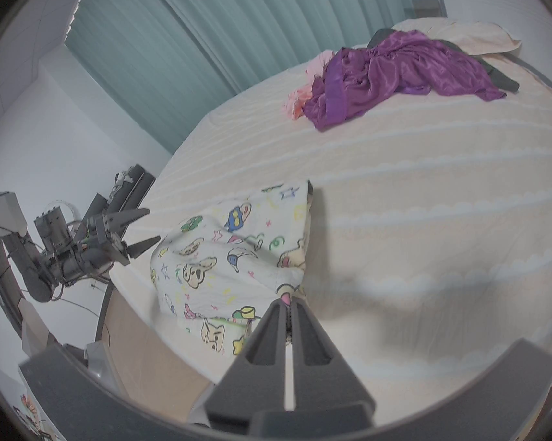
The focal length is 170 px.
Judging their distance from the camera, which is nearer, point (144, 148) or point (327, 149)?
point (327, 149)

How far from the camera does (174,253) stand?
0.24 metres

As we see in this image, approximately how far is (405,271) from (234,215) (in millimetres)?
220

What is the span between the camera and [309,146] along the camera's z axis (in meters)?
0.30

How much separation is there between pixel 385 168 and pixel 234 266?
22.5 centimetres

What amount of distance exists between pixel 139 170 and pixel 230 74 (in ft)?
5.72

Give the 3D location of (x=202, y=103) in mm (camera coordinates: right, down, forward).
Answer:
(-826, -1283, 1537)

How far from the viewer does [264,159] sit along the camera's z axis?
1.159 feet

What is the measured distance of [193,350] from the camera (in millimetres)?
203

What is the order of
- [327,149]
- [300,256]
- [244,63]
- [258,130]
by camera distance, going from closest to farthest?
[300,256]
[327,149]
[258,130]
[244,63]

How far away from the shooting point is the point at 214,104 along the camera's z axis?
1531 mm

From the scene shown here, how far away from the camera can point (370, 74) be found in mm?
245

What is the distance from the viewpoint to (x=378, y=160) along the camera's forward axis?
20.7cm

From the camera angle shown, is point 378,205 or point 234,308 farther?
point 378,205

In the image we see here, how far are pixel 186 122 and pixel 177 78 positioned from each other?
591 millimetres

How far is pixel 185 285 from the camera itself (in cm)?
19.9

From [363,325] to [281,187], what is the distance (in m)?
0.18

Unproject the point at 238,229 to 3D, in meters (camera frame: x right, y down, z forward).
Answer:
(-0.050, 0.012, 0.219)

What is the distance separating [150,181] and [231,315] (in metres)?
2.63

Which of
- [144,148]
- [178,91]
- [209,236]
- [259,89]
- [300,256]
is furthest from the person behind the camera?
[144,148]

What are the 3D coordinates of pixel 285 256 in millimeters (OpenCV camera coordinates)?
(9, 34, 157)

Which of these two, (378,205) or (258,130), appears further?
(258,130)

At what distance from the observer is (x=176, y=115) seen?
169.8 centimetres
